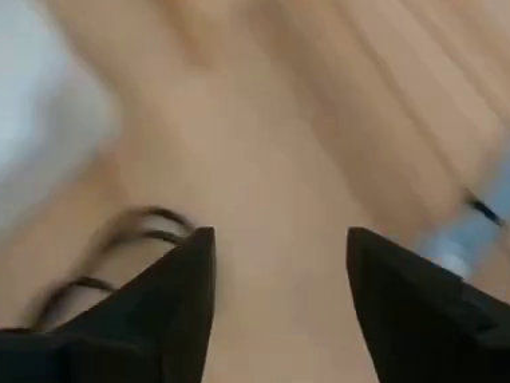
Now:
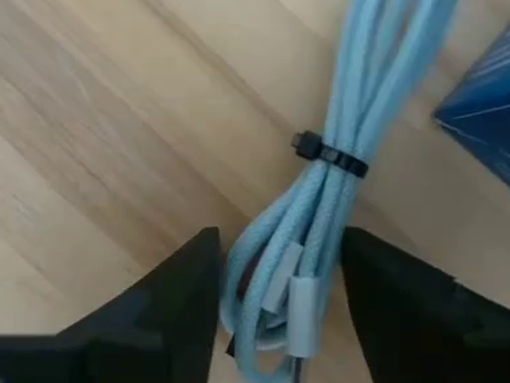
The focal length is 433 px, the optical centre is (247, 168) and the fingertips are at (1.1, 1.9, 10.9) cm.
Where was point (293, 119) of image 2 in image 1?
[463, 177]
